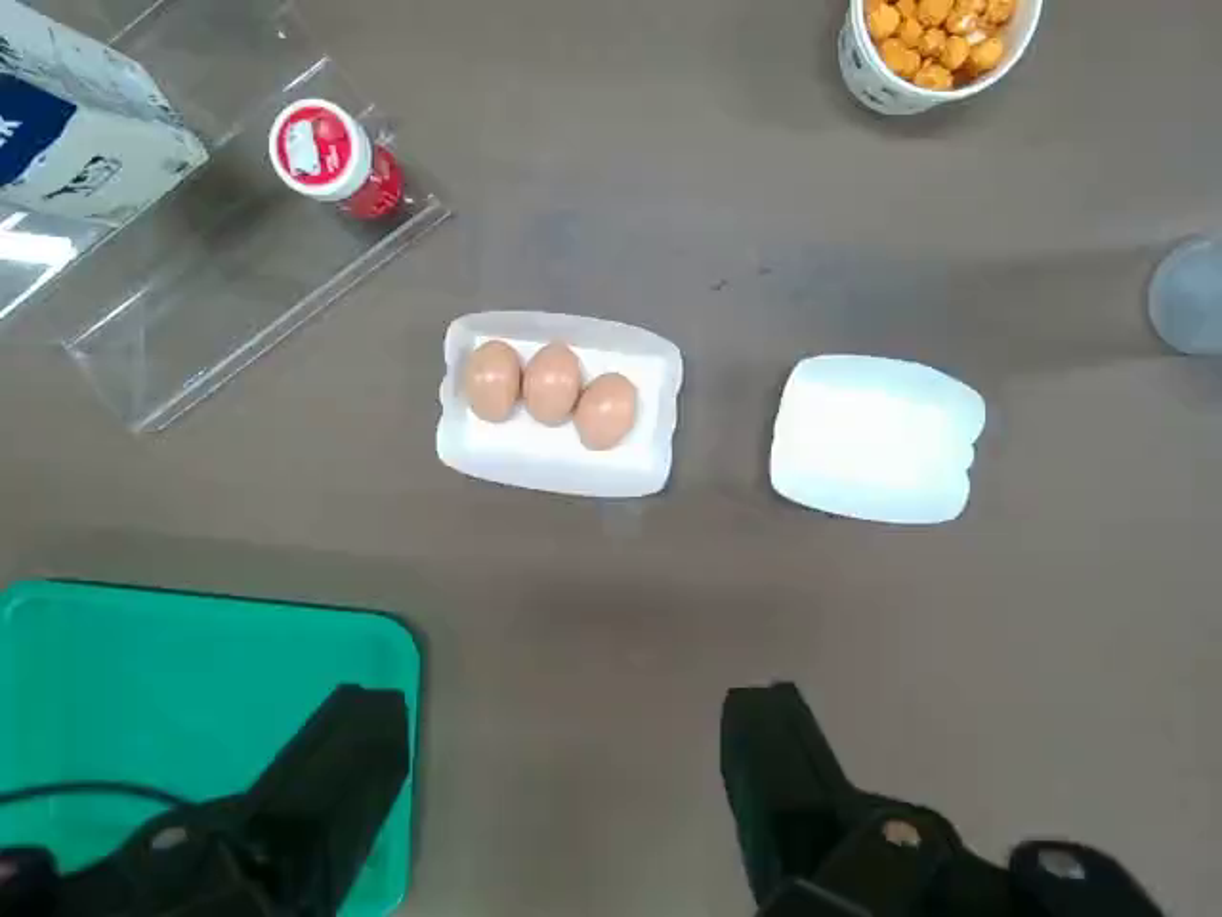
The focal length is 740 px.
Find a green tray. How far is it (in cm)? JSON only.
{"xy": [193, 709], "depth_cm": 60.3}
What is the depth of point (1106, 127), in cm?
52.8
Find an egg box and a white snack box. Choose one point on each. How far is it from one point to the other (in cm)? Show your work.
Egg box: at (516, 449), depth ≈ 55.4 cm
White snack box: at (877, 436), depth ≈ 55.3 cm
Gap in the image plane ≈ 27.0 cm
Depth gap = 55.4 − 55.3 = 0.1 cm
Total distance = √(gap in the image plane² + depth gap²) = √(27.0² + 0.1²) = 27.0 cm
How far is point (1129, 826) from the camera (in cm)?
61.5
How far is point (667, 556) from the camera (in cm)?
58.1
